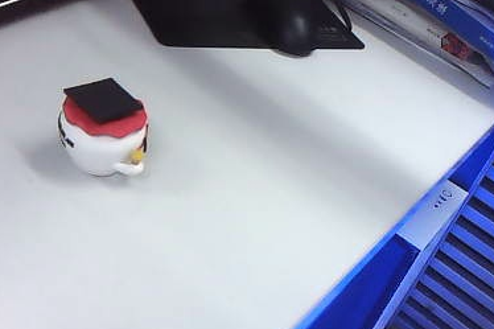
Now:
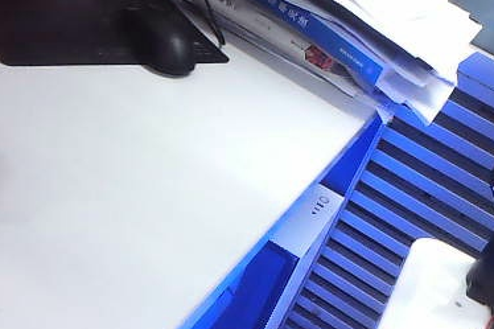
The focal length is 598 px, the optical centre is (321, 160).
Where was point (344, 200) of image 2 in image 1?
[467, 195]
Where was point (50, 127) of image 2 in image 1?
[201, 105]
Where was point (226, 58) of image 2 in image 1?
[362, 45]
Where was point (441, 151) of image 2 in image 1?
out of view
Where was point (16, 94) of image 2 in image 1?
[172, 72]
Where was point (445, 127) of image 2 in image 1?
out of view
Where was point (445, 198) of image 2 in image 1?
out of view
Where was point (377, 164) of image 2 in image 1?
out of view
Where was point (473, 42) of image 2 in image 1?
out of view
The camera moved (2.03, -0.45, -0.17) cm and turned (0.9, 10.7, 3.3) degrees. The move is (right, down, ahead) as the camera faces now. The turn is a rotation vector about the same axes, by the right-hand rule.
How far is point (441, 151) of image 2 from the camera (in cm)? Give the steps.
In image 1: out of view, so can't triangulate
Depth by eye ≈ 107.5 cm
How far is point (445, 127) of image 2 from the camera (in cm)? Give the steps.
In image 1: out of view, so can't triangulate
Depth by eye ≈ 104.8 cm
